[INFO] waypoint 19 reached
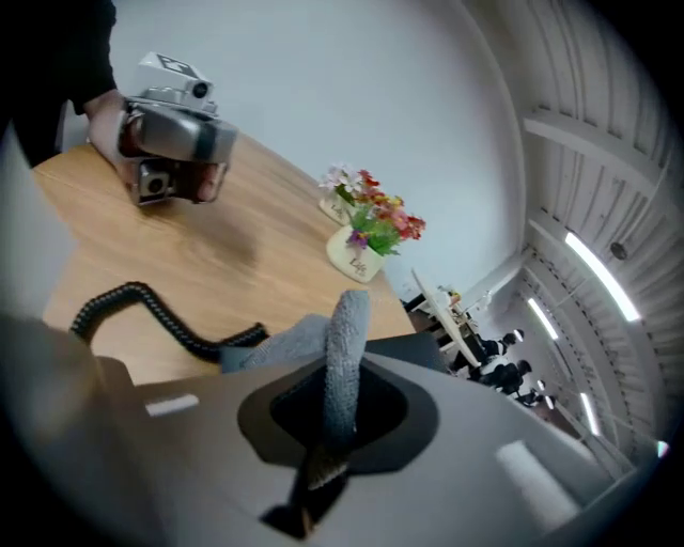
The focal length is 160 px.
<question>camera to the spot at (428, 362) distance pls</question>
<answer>12.7 cm</answer>
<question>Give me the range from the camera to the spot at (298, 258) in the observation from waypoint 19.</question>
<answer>26.8 cm</answer>
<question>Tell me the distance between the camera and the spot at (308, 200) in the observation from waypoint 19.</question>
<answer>51.8 cm</answer>
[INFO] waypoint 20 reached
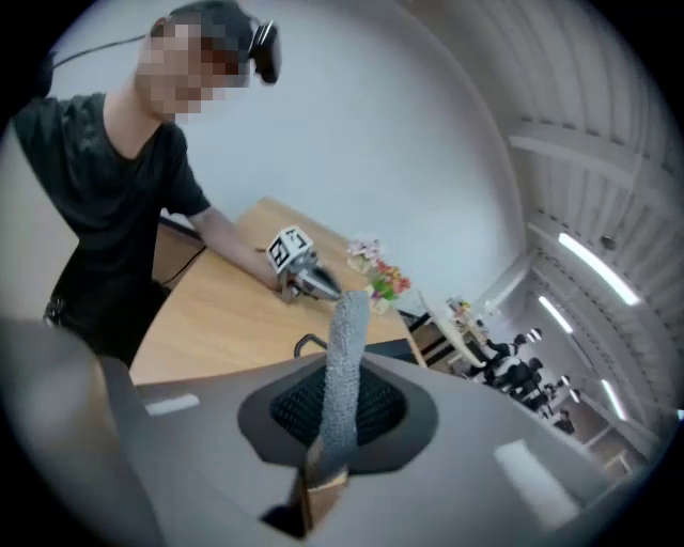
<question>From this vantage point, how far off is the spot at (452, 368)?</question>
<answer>233.6 cm</answer>
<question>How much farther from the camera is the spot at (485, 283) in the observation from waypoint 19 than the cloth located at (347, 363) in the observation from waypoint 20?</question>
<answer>266.1 cm</answer>
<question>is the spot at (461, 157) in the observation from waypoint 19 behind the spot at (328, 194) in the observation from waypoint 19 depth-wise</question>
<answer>yes</answer>
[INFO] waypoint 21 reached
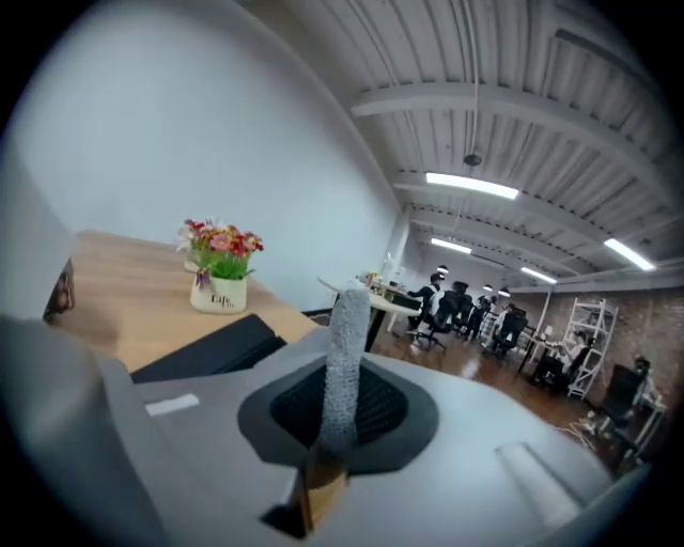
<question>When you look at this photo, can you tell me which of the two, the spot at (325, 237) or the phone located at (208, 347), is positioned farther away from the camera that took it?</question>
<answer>the spot at (325, 237)</answer>
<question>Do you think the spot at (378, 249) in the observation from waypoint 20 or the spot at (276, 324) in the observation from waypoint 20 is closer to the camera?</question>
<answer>the spot at (276, 324) in the observation from waypoint 20</answer>
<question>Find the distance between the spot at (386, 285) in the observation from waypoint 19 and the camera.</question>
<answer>47.5 cm</answer>
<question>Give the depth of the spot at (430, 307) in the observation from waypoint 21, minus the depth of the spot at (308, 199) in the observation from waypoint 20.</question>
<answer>110.4 cm</answer>
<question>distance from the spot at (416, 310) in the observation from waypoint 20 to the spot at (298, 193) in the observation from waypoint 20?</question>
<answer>245.8 cm</answer>
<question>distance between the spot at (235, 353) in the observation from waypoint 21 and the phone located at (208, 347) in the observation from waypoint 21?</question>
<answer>2.6 cm</answer>
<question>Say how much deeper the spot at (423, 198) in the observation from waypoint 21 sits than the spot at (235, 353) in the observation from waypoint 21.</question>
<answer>323.1 cm</answer>
